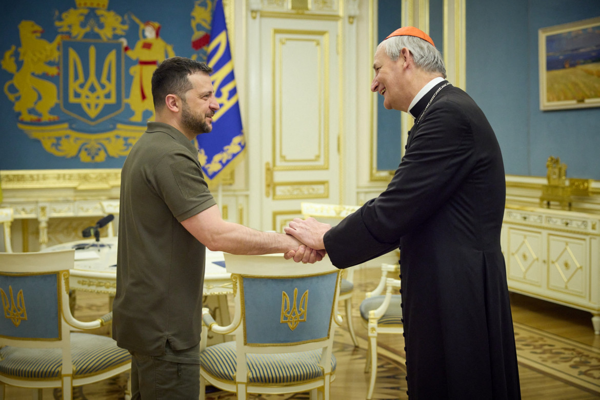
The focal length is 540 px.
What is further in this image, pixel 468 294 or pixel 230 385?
pixel 230 385

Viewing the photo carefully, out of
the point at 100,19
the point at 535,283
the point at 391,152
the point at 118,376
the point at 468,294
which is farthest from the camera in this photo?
the point at 391,152

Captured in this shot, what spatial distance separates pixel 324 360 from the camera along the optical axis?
2.32m

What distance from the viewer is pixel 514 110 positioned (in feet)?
18.6

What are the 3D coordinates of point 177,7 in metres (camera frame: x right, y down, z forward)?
(-1.36, -2.13, 6.01)

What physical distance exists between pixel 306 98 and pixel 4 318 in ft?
15.3

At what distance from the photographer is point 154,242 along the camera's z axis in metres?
1.60

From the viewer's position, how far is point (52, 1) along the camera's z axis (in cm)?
559

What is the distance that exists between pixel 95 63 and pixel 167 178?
4.75m

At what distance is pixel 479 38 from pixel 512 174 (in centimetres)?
160

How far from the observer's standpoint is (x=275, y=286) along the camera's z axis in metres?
2.17

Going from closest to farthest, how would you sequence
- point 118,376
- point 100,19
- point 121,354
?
point 121,354, point 118,376, point 100,19

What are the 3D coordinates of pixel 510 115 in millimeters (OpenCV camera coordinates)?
(2218, -894, 5707)

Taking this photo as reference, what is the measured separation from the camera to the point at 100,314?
4.61m

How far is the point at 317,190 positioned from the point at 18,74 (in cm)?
347

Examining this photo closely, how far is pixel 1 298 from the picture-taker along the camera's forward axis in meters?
2.34

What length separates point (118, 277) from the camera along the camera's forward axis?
68.9 inches

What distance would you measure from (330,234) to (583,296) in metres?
3.42

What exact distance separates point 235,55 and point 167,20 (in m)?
0.82

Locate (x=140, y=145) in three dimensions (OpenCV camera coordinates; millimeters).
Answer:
(-492, -167, 1669)

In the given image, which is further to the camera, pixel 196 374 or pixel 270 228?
pixel 270 228

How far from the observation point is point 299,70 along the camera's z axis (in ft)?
21.0
